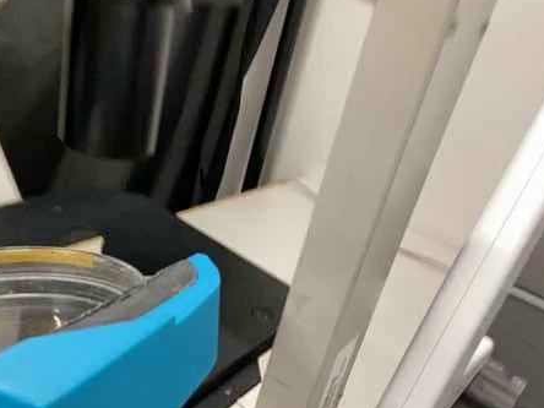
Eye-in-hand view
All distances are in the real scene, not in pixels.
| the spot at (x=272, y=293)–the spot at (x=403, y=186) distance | 16.0 centimetres |
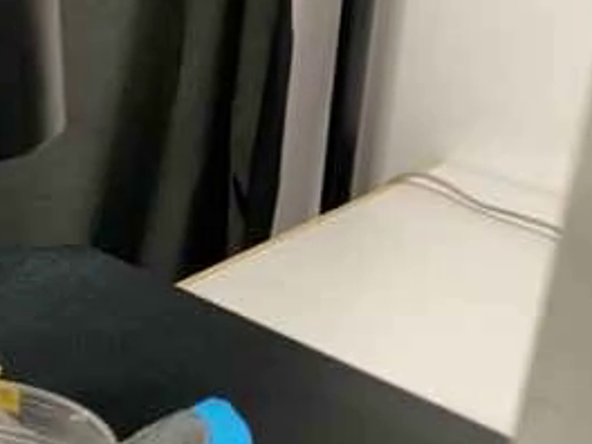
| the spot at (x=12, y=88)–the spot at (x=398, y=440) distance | 12.2 centimetres |
